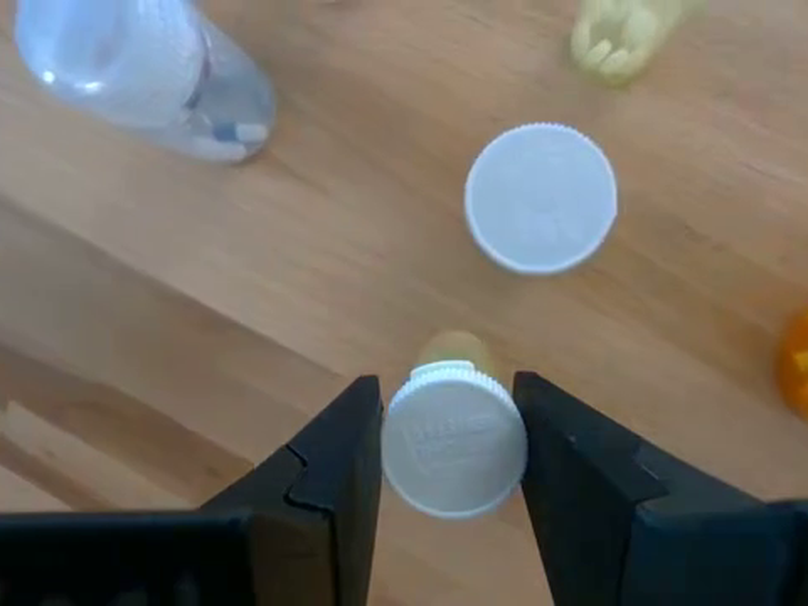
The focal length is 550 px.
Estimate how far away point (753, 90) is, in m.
0.14
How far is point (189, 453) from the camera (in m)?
0.34
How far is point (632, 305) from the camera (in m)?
0.15
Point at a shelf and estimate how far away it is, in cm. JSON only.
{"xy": [187, 268], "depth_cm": 17.2}
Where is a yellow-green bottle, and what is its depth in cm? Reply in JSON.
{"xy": [451, 441], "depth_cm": 9.5}
